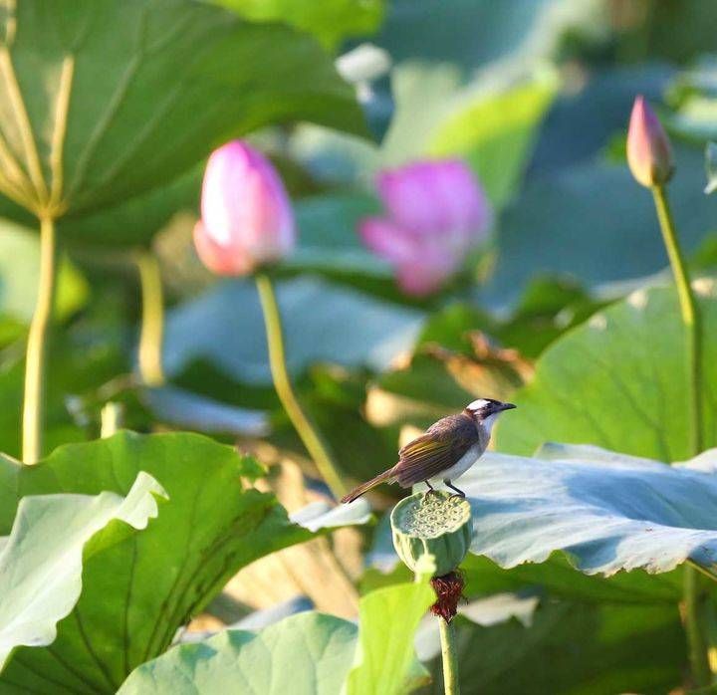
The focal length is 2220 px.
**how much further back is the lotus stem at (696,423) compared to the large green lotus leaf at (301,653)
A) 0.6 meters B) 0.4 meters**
B

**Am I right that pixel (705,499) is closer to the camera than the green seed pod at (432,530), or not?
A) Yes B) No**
B

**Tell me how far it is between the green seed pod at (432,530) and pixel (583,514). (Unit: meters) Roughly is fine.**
0.3 meters

